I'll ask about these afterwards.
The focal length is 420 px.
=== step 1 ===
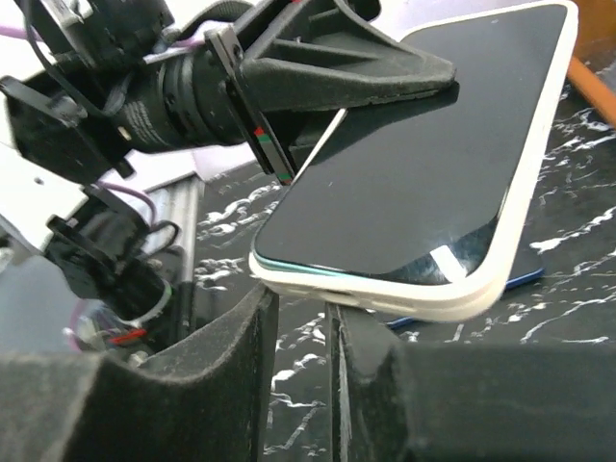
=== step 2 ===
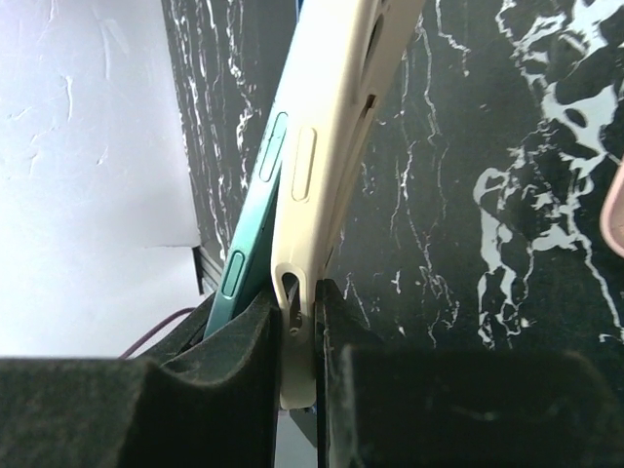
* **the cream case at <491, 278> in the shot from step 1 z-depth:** 85 millimeters
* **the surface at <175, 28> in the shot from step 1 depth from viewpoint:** 233 millimeters
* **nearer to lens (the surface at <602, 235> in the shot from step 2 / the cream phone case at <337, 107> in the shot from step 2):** the cream phone case at <337, 107> in the shot from step 2
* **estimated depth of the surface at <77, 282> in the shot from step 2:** 672 millimeters
